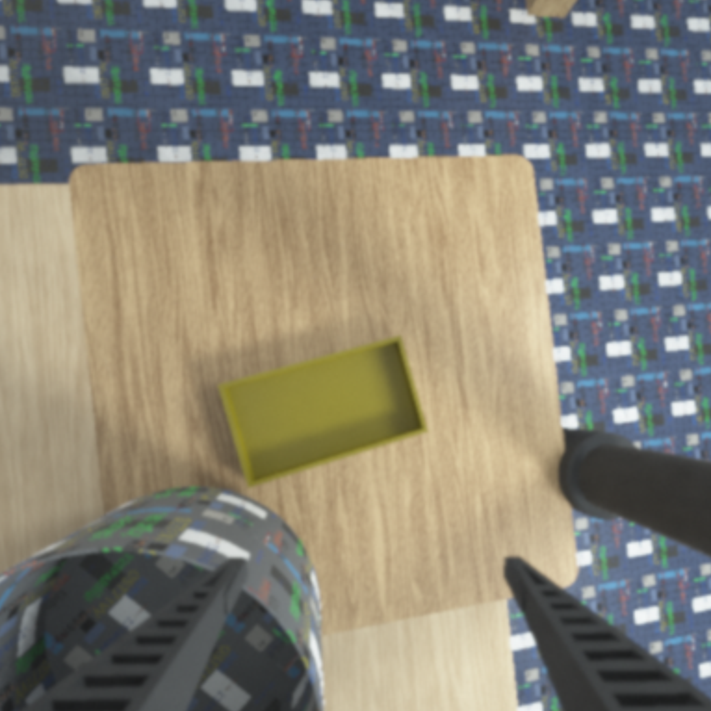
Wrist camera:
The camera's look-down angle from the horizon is 82 degrees.
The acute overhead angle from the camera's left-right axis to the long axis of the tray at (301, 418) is 16 degrees.
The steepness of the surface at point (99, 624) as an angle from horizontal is 0 degrees.
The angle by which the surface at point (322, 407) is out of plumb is 90 degrees.
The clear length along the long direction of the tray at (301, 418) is 16 cm.
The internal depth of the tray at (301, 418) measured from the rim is 2 cm.
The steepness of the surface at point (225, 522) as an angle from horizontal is 90 degrees.
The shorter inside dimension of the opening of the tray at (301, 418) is 9 cm.
